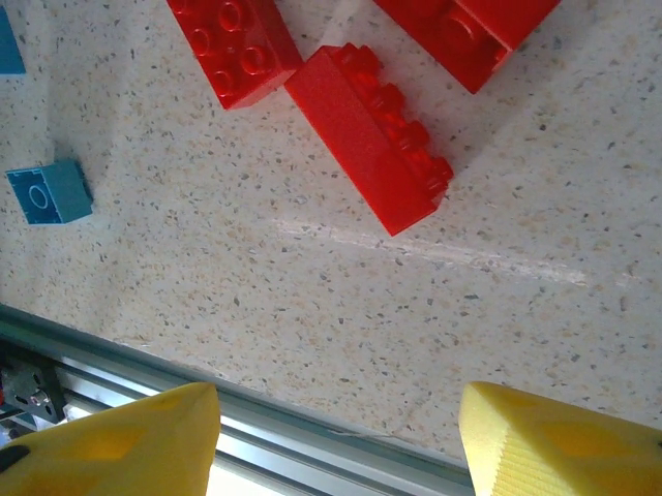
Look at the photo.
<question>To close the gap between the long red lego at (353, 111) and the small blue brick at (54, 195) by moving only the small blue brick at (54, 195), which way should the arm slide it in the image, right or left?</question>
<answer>right</answer>
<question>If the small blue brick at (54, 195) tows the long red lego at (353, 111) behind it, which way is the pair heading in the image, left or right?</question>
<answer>left</answer>
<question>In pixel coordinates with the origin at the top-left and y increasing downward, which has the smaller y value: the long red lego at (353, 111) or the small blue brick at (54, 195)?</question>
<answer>the long red lego</answer>
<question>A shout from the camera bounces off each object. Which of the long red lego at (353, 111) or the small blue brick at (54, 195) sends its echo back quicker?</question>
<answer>the long red lego</answer>
